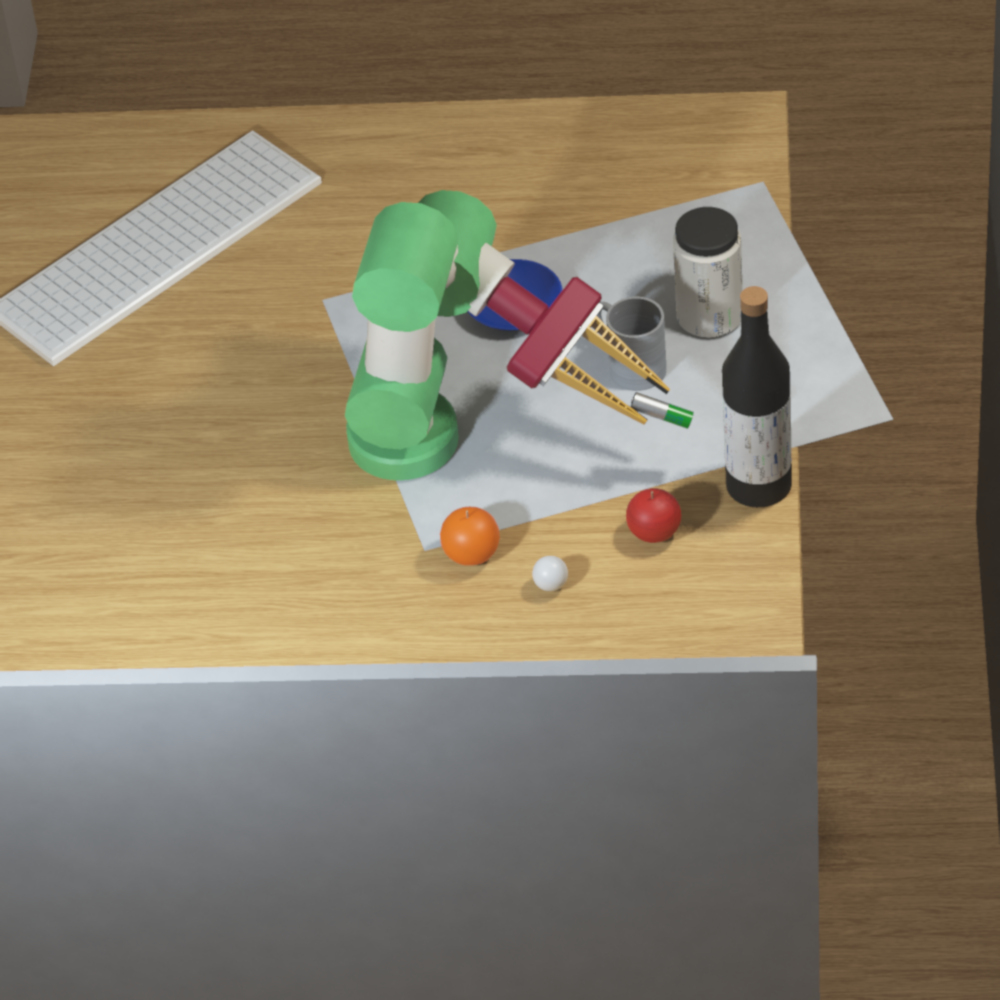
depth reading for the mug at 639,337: 4.25 m
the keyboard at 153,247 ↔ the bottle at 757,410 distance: 0.87 m
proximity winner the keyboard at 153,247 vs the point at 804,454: the keyboard at 153,247
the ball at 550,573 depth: 4.09 m
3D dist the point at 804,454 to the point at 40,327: 1.38 m
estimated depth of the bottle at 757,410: 4.06 m
